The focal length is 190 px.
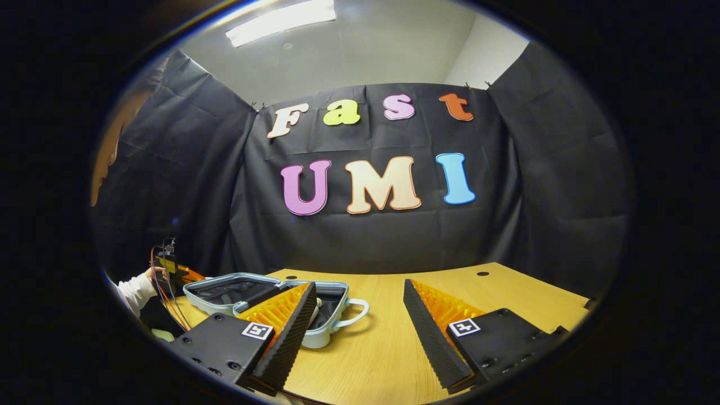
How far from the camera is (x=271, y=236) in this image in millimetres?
959

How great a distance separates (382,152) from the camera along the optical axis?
948 millimetres

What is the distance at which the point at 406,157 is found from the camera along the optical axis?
3.007 feet

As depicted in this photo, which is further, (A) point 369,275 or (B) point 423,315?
(A) point 369,275

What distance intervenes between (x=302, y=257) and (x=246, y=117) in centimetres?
138.6

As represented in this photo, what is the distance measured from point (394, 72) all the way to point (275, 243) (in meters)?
2.51

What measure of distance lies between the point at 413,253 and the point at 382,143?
0.70 meters

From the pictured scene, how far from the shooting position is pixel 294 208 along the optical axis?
3.139 feet

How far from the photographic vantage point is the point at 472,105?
0.88 m

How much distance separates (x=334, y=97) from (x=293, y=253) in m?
1.27

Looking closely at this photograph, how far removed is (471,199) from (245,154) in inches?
59.80

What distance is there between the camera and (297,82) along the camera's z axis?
1.68 metres

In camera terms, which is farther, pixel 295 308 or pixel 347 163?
pixel 347 163

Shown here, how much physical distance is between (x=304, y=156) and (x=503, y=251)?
1.30 m

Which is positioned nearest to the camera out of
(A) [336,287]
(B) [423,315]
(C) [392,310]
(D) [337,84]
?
(B) [423,315]

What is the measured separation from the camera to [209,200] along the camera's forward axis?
0.82 metres

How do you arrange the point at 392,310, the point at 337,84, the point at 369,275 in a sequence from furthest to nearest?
the point at 337,84 > the point at 369,275 > the point at 392,310

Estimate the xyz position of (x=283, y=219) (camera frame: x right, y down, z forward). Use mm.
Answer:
(-442, 81, 959)

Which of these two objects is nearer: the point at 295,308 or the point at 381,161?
the point at 295,308

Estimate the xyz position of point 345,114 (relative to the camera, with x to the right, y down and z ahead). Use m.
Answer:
(-0.102, -0.706, 1.052)

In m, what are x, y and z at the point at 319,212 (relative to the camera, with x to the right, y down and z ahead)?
(-0.221, 0.031, 0.933)

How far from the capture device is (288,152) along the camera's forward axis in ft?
3.42

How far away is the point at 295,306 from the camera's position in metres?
0.10
